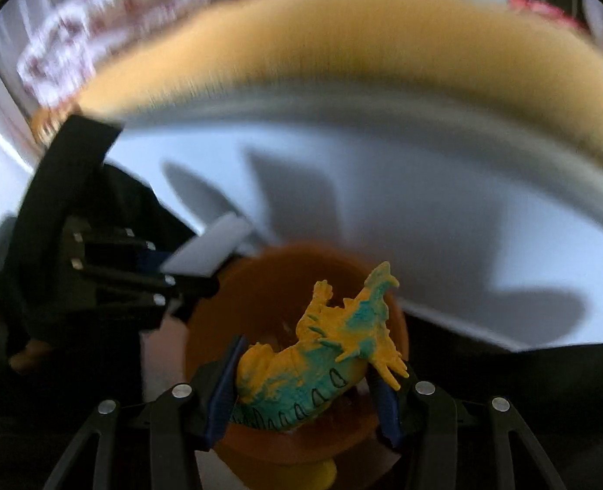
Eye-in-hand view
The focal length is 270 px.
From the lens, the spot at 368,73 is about 118 mm away.
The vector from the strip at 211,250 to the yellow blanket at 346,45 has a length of 167 mm.
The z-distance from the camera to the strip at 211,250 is 199 mm.
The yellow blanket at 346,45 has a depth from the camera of 105 mm.
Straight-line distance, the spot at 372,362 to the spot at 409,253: 238 mm.
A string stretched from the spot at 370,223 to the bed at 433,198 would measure 89 mm.
